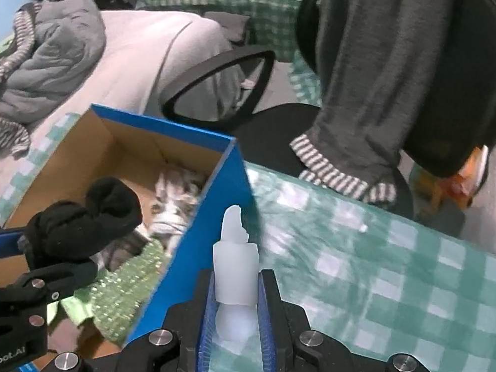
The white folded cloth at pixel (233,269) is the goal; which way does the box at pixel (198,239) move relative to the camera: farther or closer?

closer

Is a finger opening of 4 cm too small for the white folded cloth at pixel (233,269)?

nope

